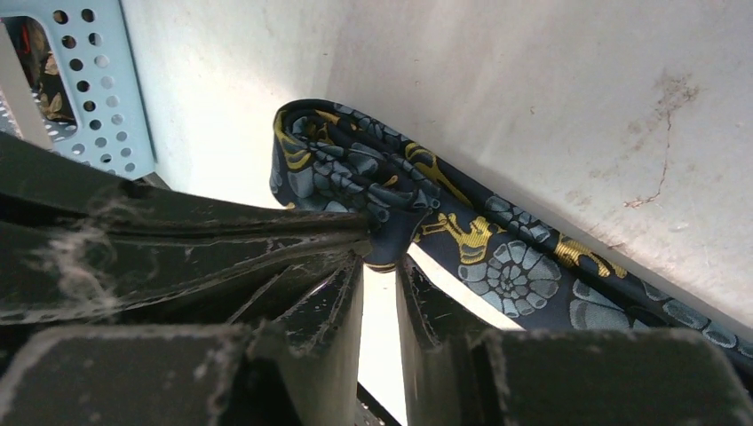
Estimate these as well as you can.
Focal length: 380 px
From the fingertips, the distance to the perforated light blue basket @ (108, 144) comes to 0.27 metres.
The arm's lateral step to align the jaws with the fabric @ (349, 166) is 0.01 metres to the left.
The gripper's remaining advance to be level with the fabric @ (349, 166) is 0.03 metres.
